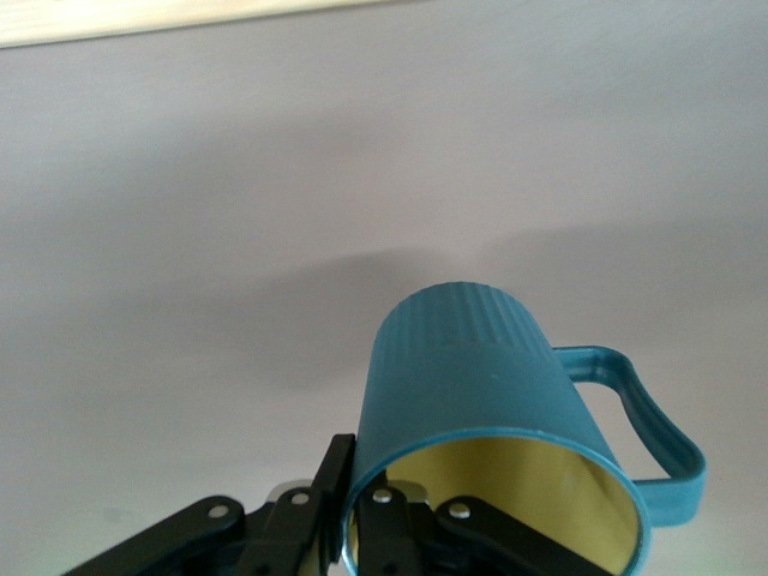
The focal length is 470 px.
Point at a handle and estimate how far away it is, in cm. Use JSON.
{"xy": [673, 497], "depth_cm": 13.4}
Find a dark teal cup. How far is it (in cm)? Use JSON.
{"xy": [475, 411], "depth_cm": 11.9}
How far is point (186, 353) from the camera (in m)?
0.319
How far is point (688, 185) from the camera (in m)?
0.261
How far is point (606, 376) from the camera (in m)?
0.197
